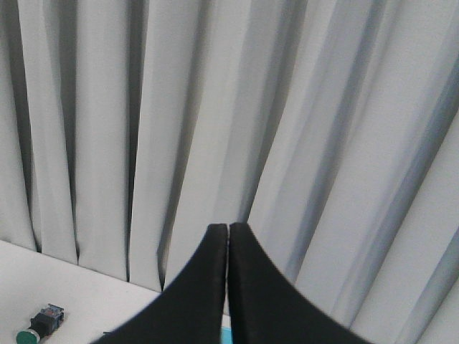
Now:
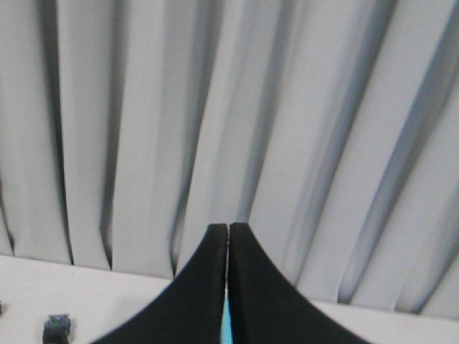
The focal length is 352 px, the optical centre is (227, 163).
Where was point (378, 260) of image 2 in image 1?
[438, 323]
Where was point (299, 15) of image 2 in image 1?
[375, 68]
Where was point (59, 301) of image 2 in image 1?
[113, 316]
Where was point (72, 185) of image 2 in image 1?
[138, 209]
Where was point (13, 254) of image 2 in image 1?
[78, 264]
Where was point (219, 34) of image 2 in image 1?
[292, 82]
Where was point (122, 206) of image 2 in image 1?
[181, 233]
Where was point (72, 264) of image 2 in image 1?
[128, 281]
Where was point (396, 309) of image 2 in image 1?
out of view
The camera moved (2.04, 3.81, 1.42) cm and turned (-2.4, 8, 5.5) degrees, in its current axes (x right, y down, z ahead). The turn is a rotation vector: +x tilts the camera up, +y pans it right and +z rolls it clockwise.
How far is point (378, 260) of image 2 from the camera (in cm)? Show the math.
Match in image 1: (438, 323)
Lens distortion: small
Without the rotation = (438, 323) rotated by (2.4, -8, -5.5) degrees = (385, 278)
Parallax in y = 278 - 260 = 18 px
Pixels from centre = 278 - 163 = 115 px
Depth = (focal length × move down - pixels from centre × move ahead) / parallax = (352 × 3.81 - 115 × 1.42) / 18 = (1341.12 - 163.3) / 18 = 1177.82 / 18 = 65.4 cm
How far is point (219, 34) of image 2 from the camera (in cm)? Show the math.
Match in image 1: (292, 82)
Lens distortion: small
Without the rotation = (292, 82) rotated by (2.4, -8, -5.5) degrees = (234, 64)
Parallax in y = 64 - 34 = 30 px
Pixels from centre = 64 - 163 = -99 px
Depth = (focal length × move down - pixels from centre × move ahead) / parallax = (352 × 3.81 - (-99) × 1.42) / 30 = (1341.12 - (-140.58)) / 30 = 1481.7 / 30 = 49.4 cm
